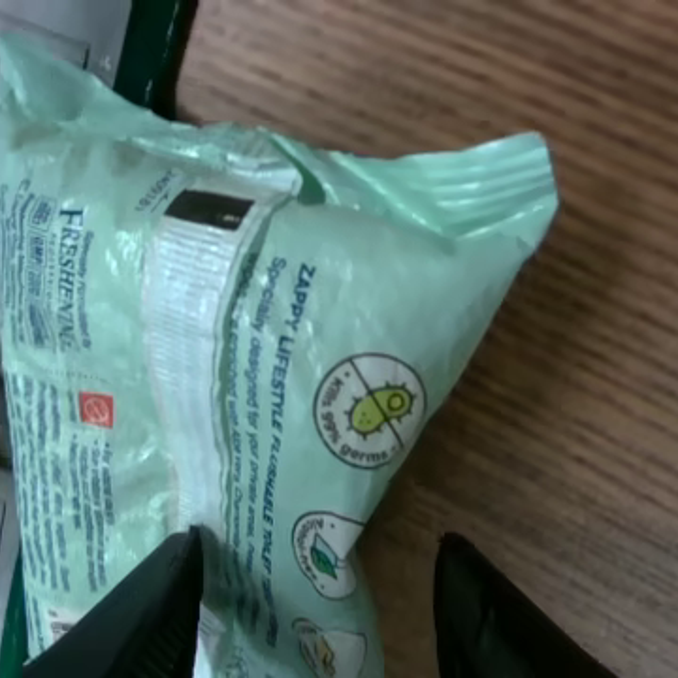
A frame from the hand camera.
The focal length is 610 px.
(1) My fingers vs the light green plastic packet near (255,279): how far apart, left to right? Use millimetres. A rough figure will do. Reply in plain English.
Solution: 8 millimeters left.
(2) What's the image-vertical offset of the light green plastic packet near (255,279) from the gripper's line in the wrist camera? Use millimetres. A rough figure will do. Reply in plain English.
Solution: The light green plastic packet near (255,279) is 46 millimeters up.
